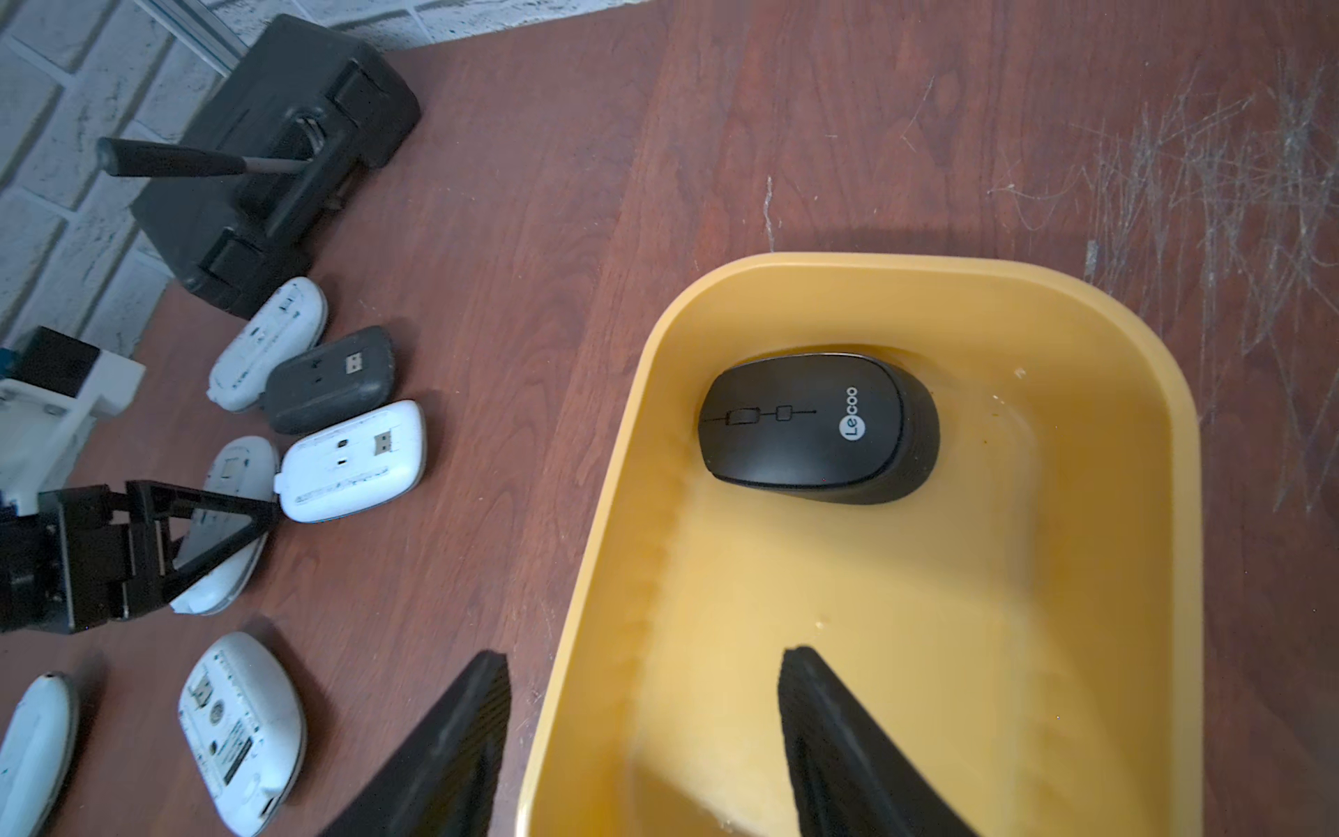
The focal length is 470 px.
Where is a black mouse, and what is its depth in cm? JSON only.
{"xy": [820, 425], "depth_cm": 18.7}
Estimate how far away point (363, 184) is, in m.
0.412
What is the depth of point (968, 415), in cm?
19.7
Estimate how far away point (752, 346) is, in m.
0.215
